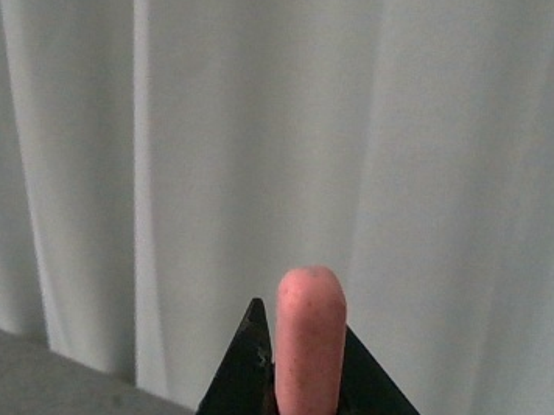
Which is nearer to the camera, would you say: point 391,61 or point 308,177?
point 391,61
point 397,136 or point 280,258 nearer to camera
point 397,136
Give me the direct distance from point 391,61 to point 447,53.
around 1.3 inches
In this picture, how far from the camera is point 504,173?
around 16.8 inches
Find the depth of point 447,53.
around 15.0 inches
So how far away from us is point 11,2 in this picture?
around 18.5 inches
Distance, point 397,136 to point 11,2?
around 12.5 inches
